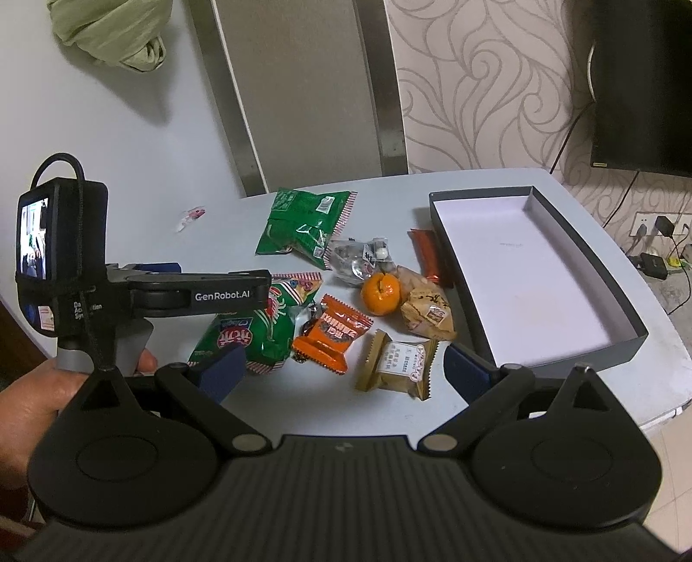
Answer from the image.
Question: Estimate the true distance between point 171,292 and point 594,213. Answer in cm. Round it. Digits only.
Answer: 98

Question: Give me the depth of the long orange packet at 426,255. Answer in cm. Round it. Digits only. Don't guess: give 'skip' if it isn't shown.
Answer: 39

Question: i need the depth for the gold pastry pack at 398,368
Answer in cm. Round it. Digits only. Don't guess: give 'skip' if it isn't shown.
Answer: 26

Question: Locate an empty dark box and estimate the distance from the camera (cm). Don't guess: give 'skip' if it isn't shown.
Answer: 532,276, 34 cm

